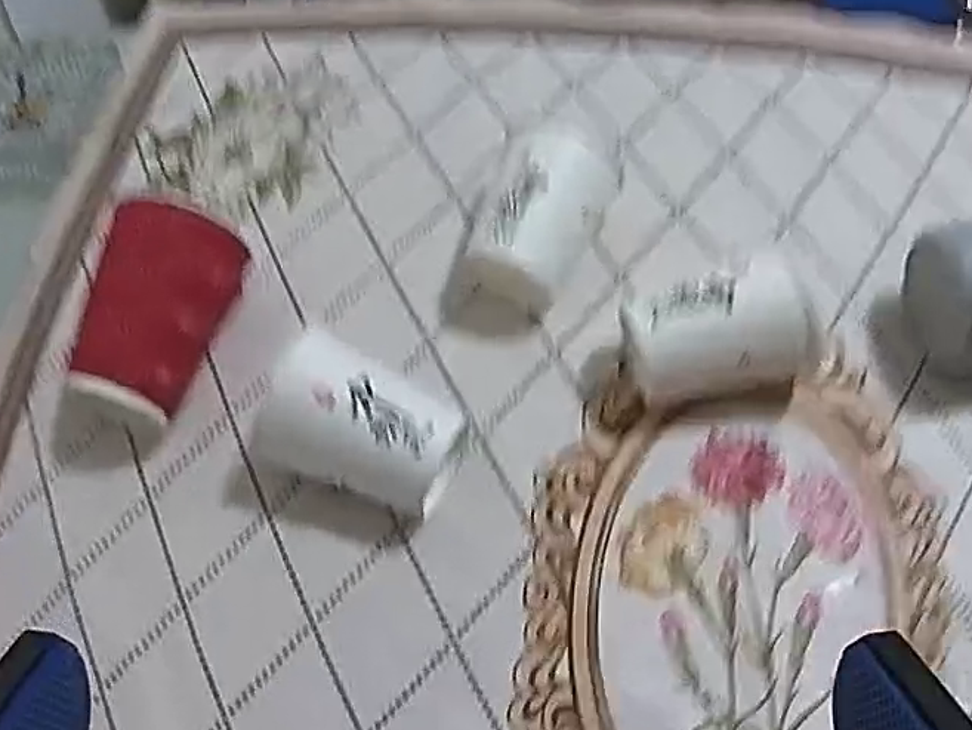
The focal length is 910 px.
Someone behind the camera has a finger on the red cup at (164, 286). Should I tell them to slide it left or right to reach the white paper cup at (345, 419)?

right

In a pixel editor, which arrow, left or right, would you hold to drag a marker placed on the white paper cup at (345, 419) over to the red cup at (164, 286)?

left

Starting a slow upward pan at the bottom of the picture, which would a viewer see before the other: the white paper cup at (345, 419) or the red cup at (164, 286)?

the white paper cup

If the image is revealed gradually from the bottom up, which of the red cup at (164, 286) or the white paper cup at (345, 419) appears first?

the white paper cup

